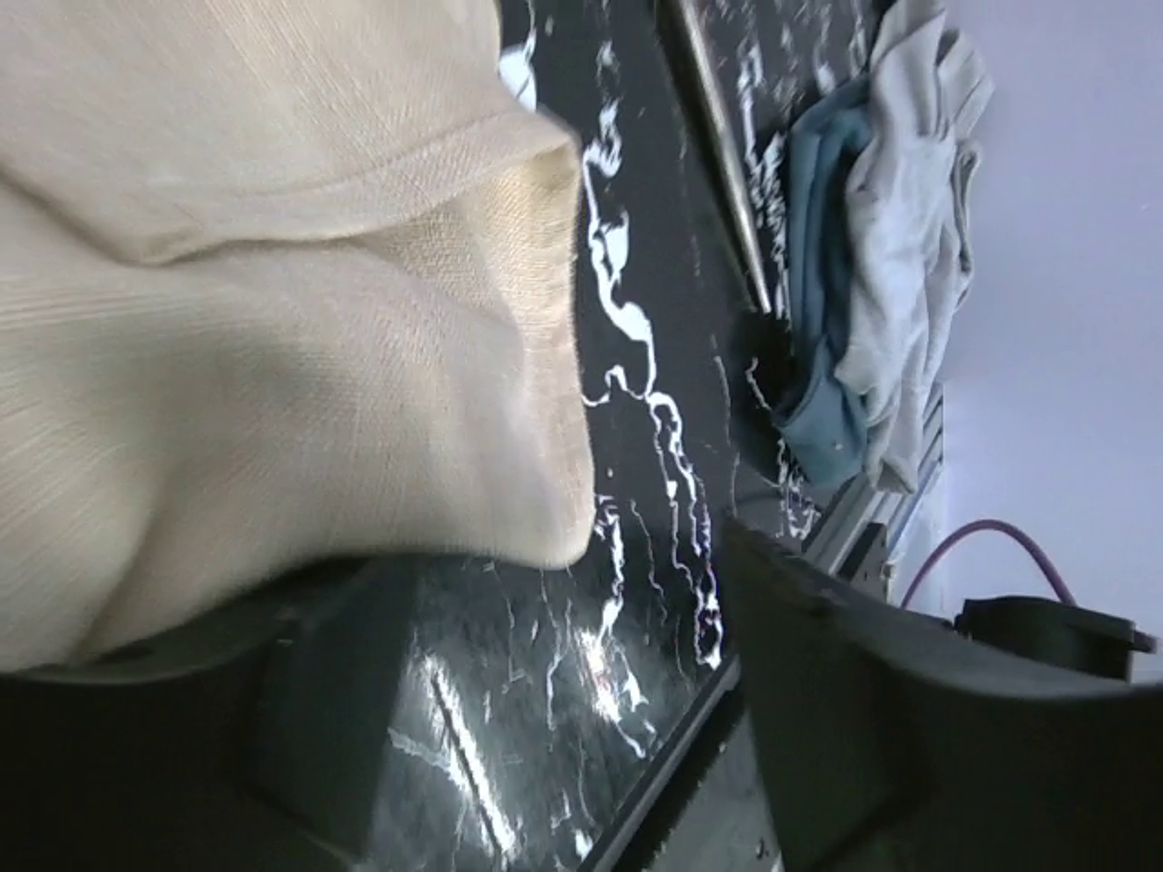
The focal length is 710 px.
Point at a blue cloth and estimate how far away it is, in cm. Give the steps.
Position in the image: (822, 418)
Endpoints: (820, 484), (825, 99)
Size in pixels = sqrt((825 - 820)**2 + (484 - 99)**2) = 385 px
Actual size ~ 19.8 cm
Depth = focal length * actual size / size in pixels = 710 * 19.8 / 385 = 36.5 cm
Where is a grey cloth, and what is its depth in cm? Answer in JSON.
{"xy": [934, 82], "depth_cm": 44.1}
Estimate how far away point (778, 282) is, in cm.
34.6
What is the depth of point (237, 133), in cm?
11.4
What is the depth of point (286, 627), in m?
0.09
